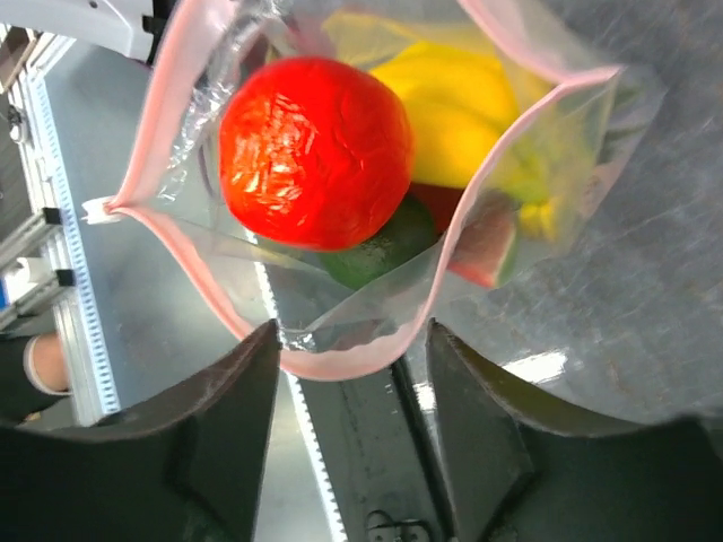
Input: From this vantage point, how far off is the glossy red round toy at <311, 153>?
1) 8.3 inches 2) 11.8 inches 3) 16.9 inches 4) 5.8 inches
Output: 4
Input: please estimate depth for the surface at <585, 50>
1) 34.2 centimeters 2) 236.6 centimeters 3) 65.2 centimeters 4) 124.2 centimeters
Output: 1
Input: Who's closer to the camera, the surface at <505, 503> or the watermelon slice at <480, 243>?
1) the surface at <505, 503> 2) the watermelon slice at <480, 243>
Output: 1
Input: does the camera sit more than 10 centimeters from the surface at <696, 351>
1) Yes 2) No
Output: 1
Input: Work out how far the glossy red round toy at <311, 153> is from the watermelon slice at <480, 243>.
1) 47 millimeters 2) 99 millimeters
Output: 2
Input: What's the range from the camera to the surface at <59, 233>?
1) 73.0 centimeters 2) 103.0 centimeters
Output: 1
